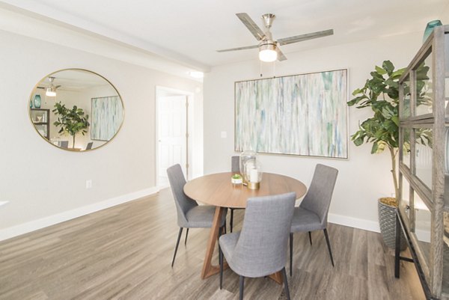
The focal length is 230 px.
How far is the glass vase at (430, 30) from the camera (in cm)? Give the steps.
Opposite edges: (422, 40), (441, 22)
Real size ≈ 19.2 cm
Size in the image = √((441 - 422)² + (40 - 22)²) = 26 px
Distance = focal length × real size / size in the image = 230 × 19.2 / 26 = 169.8 cm
